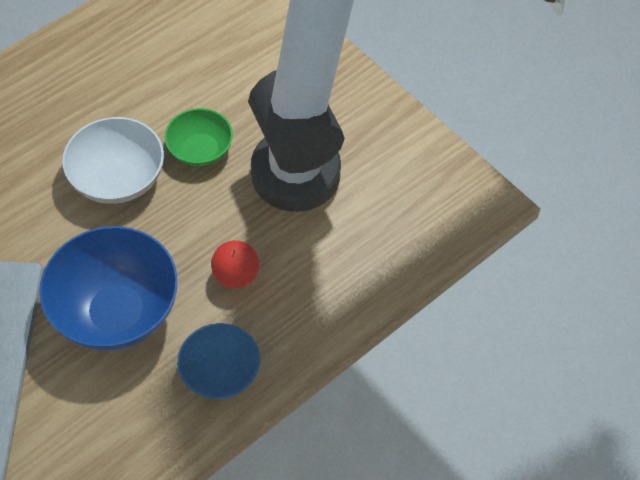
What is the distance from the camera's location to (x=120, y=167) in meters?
1.605

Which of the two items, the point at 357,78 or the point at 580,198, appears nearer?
the point at 357,78

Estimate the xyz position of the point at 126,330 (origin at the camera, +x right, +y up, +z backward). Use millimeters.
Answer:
(-252, -118, -1470)

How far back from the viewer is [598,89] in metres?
2.698

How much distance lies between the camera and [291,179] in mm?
1551

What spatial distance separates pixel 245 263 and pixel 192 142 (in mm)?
251

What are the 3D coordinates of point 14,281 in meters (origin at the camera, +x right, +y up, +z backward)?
(-0.405, -0.055, -1.496)

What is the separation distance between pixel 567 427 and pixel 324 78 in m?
1.143

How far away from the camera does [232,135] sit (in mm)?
1600

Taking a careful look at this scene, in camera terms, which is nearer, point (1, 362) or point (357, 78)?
point (1, 362)

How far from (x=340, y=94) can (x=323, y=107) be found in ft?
0.826

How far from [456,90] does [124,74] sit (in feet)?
3.848

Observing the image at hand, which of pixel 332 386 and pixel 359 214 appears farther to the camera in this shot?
pixel 332 386

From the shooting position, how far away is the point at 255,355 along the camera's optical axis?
1434mm

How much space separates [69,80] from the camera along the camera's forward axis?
1690 mm

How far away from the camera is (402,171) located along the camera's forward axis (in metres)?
1.615

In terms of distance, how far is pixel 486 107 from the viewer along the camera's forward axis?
2.663 m
